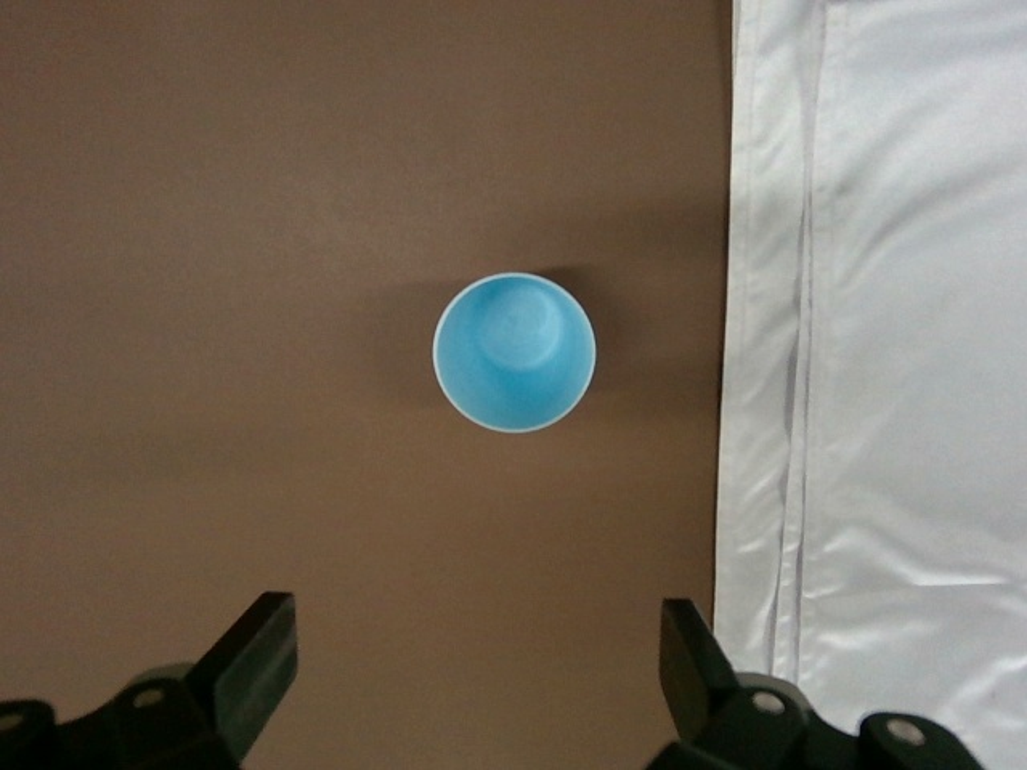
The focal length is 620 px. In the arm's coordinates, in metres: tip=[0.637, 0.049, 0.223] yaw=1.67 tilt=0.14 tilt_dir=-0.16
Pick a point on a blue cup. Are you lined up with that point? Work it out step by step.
Blue cup: at (515, 340)
Going straight down, the gripper lands at: (514, 410)
Gap right in the image ≈ 0.001 m
Gap up in the image ≈ 0.043 m
Image right, in the arm's axes = (cos(yaw), sin(yaw)) = (cos(1.67), sin(1.67)) = (-0.099, 0.995)
Image up, in the arm's axes = (-sin(yaw), cos(yaw)) = (-0.995, -0.099)
Move = gap right × image right + gap up × image up = 0.001 × (-0.099, 0.995) + 0.043 × (-0.995, -0.099) = (-0.043, -0.003) m
New position = tip + move = (0.637, 0.049) + (-0.043, -0.003) = (0.594, 0.046) m
Length of the move = √((-0.043)² + (-0.003)²) = 0.043 m
Lined up (within 0.02 m)? 0.043 ≥ 0.02, so no
